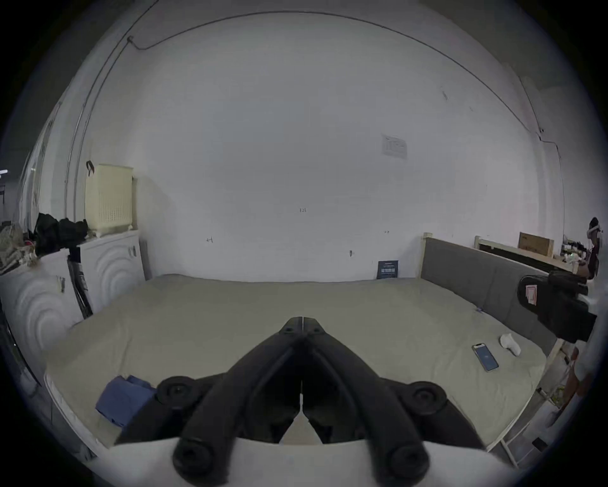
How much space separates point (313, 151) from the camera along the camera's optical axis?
3.496ft

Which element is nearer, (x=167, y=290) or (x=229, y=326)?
(x=229, y=326)

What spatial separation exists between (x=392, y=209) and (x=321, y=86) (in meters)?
1.049

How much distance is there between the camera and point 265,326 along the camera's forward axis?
2.146 feet

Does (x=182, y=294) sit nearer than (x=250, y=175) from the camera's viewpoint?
Yes

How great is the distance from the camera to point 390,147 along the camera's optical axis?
107.8 centimetres

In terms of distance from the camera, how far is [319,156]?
1.073 meters

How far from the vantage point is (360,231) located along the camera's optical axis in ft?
3.851

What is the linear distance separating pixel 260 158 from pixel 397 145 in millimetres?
980

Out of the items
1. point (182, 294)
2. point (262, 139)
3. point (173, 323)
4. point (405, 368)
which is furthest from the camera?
point (262, 139)

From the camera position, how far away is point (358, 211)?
45.26 inches

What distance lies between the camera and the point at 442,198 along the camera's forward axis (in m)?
1.165

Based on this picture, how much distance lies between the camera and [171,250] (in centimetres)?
111.9

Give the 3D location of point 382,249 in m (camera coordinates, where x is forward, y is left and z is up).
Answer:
(1.206, -0.555, -0.040)

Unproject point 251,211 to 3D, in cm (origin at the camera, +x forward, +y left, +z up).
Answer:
(111.1, 33.8, 21.5)

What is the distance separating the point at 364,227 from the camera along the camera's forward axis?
1.170 metres

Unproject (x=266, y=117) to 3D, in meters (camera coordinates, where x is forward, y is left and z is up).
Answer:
(1.004, 0.259, 0.855)

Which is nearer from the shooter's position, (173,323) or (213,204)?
(173,323)

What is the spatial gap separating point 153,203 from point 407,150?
6.496 ft

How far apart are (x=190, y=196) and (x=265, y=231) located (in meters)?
0.606

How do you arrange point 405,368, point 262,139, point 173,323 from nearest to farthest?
point 405,368
point 173,323
point 262,139

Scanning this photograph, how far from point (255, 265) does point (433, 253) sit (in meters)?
1.237

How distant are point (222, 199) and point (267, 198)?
311mm
